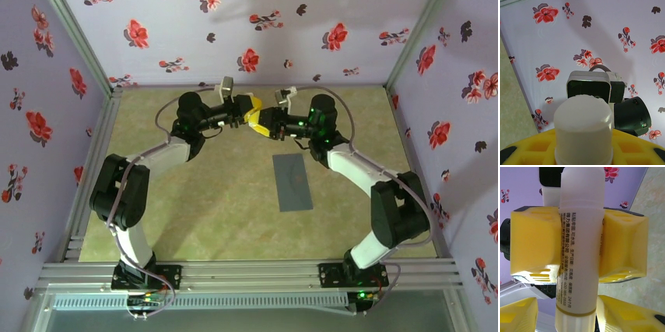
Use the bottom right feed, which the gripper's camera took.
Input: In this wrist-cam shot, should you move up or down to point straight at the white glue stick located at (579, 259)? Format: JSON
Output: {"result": "up"}
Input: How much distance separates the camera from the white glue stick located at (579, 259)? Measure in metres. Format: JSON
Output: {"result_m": 0.063}
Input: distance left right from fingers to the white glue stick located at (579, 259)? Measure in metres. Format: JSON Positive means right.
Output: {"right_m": 0.005}
